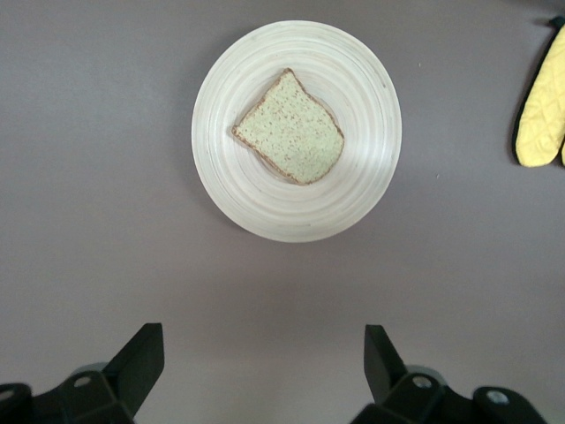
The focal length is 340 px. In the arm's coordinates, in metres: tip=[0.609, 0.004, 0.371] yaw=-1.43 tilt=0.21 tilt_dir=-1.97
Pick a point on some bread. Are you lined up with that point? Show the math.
Bread: pixel (289, 128)
Spot straight below the gripper: (234, 213)
Error right in the picture ≈ 0.081 m
Error up in the picture ≈ 0.120 m
Picture right, in the arm's axes = (cos(yaw), sin(yaw)) = (cos(-1.43), sin(-1.43)) = (0.140, -0.990)
Picture up, in the arm's axes = (-sin(yaw), cos(yaw)) = (0.990, 0.140)
Move = error right * picture right + error up * picture up = 0.081 * (0.140, -0.990) + 0.120 * (0.990, 0.140) = (0.130, -0.063) m
Goal = tip + move = (0.609, 0.004) + (0.130, -0.063) = (0.739, -0.059) m
Distance to move = sqrt(0.130^2 + (-0.063)^2) = 0.144 m
Lined up (within 0.02 m)? 0.144 >= 0.02, so no
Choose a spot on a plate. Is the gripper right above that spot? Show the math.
Plate: pixel (338, 70)
Spot straight below the gripper: (234, 213)
Error right in the picture ≈ 0.153 m
Error up in the picture ≈ 0.198 m
Picture right, in the arm's axes = (cos(yaw), sin(yaw)) = (cos(-1.43), sin(-1.43)) = (0.140, -0.990)
Picture up, in the arm's axes = (-sin(yaw), cos(yaw)) = (0.990, 0.140)
Move = error right * picture right + error up * picture up = 0.153 * (0.140, -0.990) + 0.198 * (0.990, 0.140) = (0.217, -0.124) m
Goal = tip + move = (0.609, 0.004) + (0.217, -0.124) = (0.826, -0.120) m
Distance to move = sqrt(0.217^2 + (-0.124)^2) = 0.250 m
Lined up (within 0.02 m)? 0.250 >= 0.02, so no
